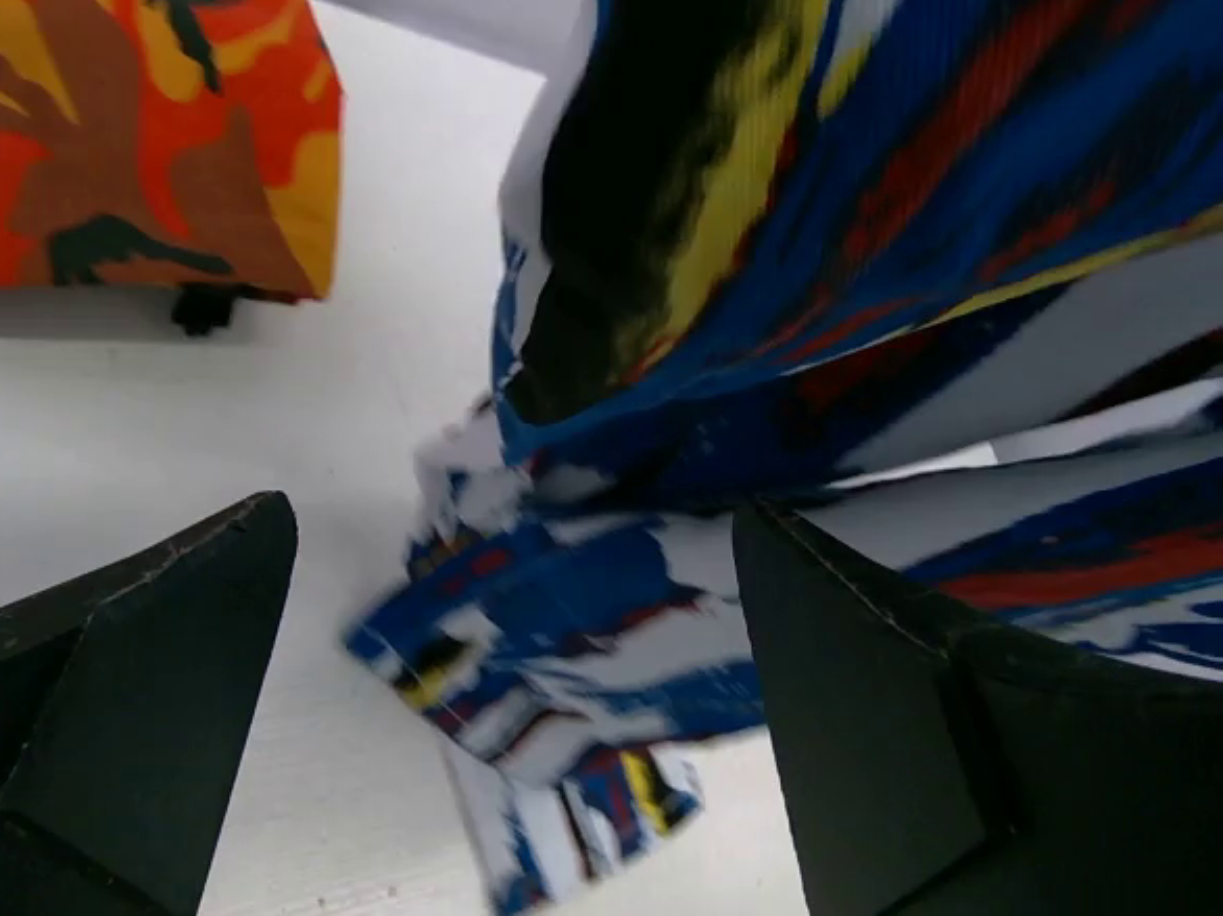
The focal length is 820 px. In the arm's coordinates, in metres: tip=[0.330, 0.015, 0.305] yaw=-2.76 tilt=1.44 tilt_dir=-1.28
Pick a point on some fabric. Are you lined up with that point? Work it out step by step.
Fabric: pixel (117, 92)
Going straight down, the gripper lands at: (166, 732)
Offset right in the image ≈ -0.098 m
Offset up in the image ≈ 0.261 m
Image right, in the arm's axes = (cos(yaw), sin(yaw)) = (cos(-2.76), sin(-2.76)) = (-0.928, -0.372)
Image up, in the arm's axes = (-sin(yaw), cos(yaw)) = (0.372, -0.928)
Move = offset right × image right + offset up × image up = -0.098 × (-0.928, -0.372) + 0.261 × (0.372, -0.928) = (0.188, -0.206) m
Target = tip + move = (0.330, 0.015) + (0.188, -0.206) = (0.518, -0.191) m
Distance to move = √(0.188² + (-0.206)²) = 0.279 m
Lined up (within 0.02 m)? 0.279 ≥ 0.02, so no
